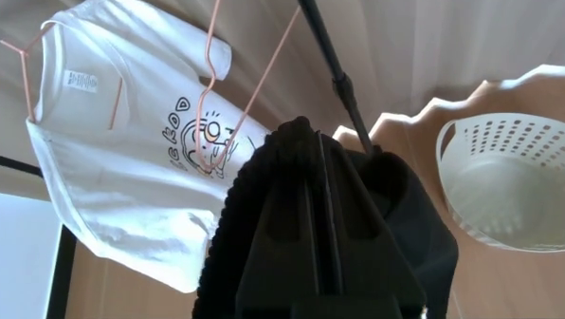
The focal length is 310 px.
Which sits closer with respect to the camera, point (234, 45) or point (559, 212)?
point (234, 45)

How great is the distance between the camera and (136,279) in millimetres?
1535

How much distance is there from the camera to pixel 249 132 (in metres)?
0.85

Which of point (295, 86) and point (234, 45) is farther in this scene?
point (295, 86)

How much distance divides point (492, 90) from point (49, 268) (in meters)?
2.23

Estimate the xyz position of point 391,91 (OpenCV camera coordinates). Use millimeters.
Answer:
(395, -246, 1112)

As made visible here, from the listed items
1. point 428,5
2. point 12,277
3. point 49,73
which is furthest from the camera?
point 12,277

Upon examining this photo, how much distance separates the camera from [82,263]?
5.497ft

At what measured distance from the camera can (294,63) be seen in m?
0.90

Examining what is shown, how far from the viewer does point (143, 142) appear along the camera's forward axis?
55.7 centimetres

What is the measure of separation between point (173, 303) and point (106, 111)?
1.21 m

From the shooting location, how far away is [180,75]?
0.64 m

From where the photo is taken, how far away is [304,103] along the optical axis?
1068 mm

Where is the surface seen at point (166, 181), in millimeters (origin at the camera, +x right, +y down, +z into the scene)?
(-209, 40, 565)

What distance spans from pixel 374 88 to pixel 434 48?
0.23m

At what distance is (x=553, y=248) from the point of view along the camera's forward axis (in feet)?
2.46

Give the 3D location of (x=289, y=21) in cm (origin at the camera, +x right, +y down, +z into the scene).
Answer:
(1.9, -34.2, 76.3)

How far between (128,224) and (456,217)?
948mm

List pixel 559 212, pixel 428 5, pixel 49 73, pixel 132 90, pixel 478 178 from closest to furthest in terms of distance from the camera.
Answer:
pixel 49 73
pixel 132 90
pixel 428 5
pixel 559 212
pixel 478 178

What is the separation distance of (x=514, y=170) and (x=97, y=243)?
124.7cm

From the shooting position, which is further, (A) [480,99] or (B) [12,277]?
(B) [12,277]

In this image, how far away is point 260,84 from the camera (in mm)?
886

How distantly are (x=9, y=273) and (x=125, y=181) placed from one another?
1.50 meters
